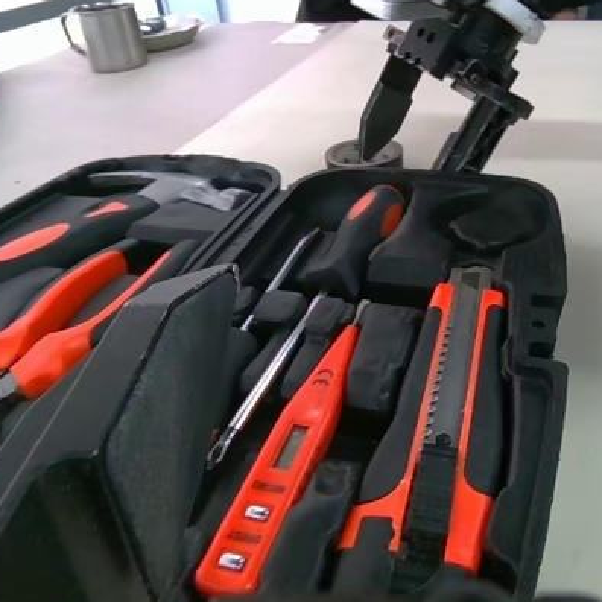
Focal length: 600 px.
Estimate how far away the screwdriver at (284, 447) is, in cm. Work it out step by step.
Physical size ≈ 1.8 cm
Opposite edges: (266, 438), (317, 464)
Size in the image = √((317 - 266)² + (464 - 438)²) = 57 px
Distance from the camera = focal length × physical size / size in the image = 600 × 1.8 / 57 = 18.9 cm
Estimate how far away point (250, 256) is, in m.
0.27
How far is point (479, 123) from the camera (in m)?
0.32
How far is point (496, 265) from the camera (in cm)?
26.2
